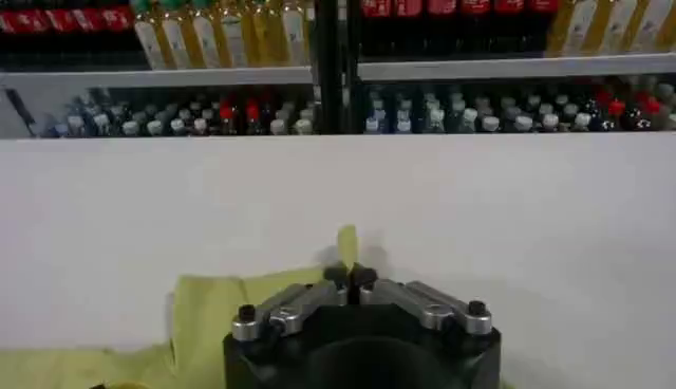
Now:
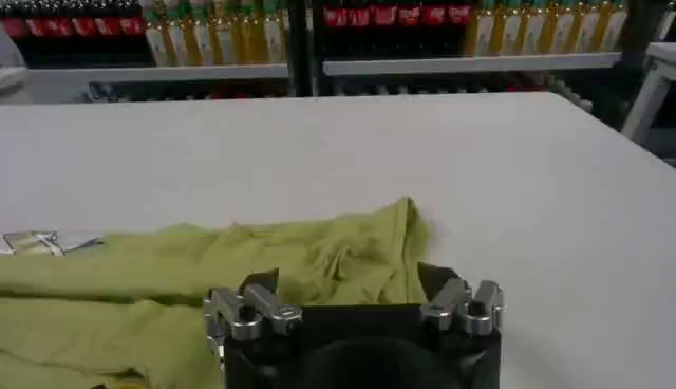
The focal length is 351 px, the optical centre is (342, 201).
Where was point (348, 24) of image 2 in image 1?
[392, 14]
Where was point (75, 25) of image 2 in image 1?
[50, 19]
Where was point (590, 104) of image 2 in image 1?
out of view
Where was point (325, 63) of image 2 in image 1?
[360, 66]
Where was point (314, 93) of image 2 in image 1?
[345, 105]
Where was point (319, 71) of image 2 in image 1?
[352, 76]
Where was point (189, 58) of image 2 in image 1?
[189, 59]
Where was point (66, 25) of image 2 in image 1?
[39, 19]
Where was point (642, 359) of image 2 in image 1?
out of view
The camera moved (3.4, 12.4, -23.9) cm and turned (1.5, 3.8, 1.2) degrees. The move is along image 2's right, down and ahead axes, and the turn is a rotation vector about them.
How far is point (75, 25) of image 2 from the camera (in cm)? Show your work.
In image 1: (50, 19)
Lens distortion: small
Corrected for the turn = (50, 19) rotated by (-1.5, -3.8, -1.2) degrees = (9, 27)
Parallax in x = 9 - 75 = -66 px
Pixels from centre = 9 - 342 = -333 px
Depth = (focal length · move right - pixels from centre · move ahead) / parallax = (351 · 3.4 - (-333) · (-23.9)) / (-66) = (1193.4 - 7958.7) / (-66) = -6765.3 / (-66) = 102.5 cm
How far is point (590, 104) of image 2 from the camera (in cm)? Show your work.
In image 1: out of view, so can't triangulate
Depth ≈ 113.8 cm
